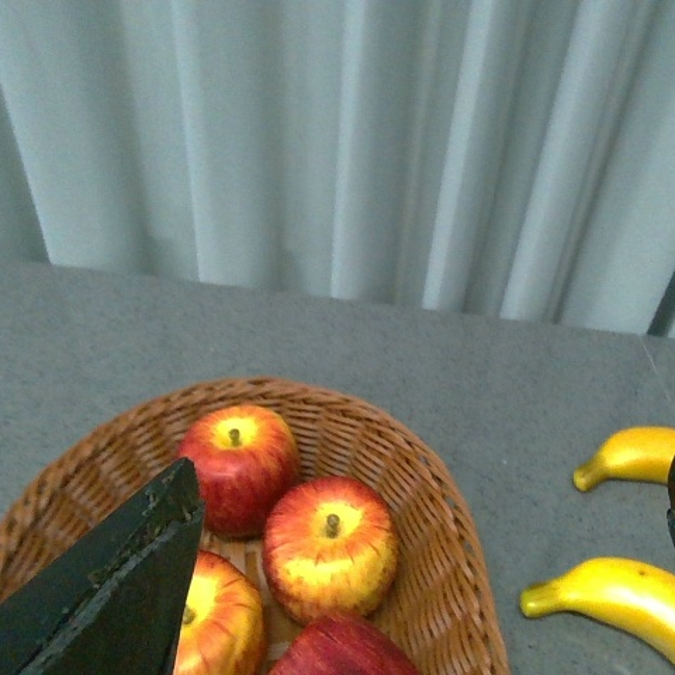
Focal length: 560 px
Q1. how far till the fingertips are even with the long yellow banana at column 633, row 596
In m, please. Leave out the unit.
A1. 0.122

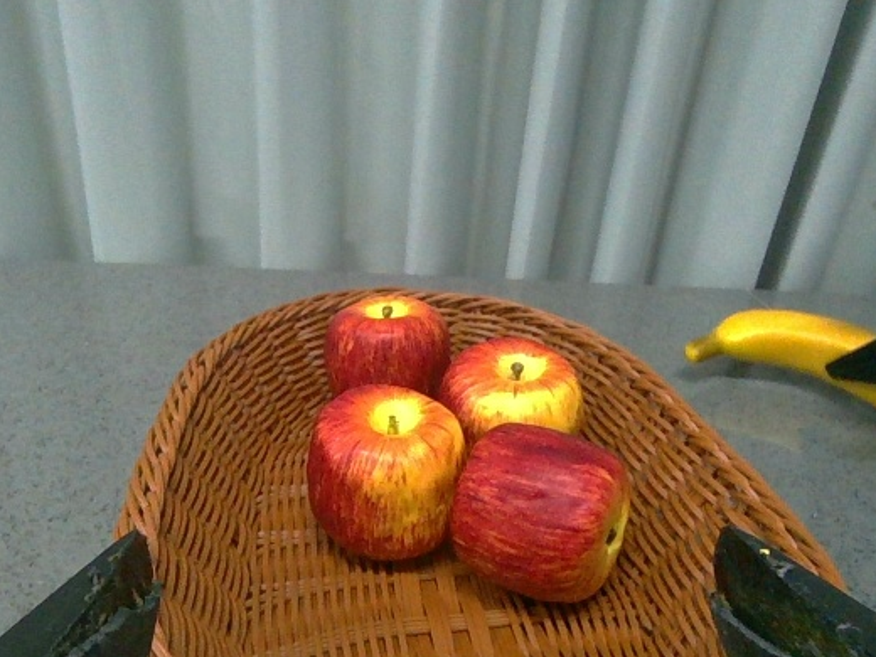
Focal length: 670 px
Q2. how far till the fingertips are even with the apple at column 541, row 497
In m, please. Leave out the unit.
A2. 0.114

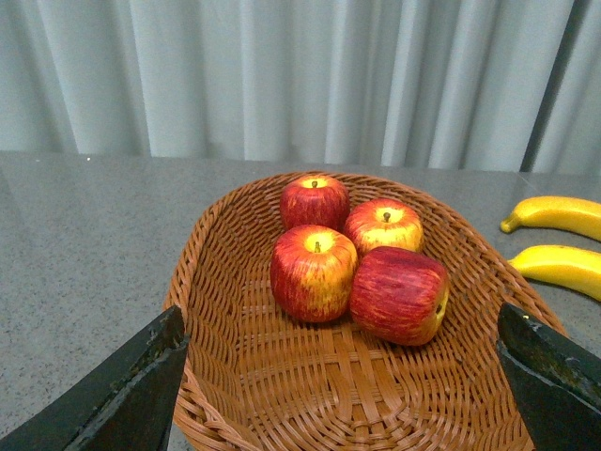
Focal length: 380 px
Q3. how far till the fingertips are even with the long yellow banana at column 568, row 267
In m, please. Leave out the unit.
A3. 0.207

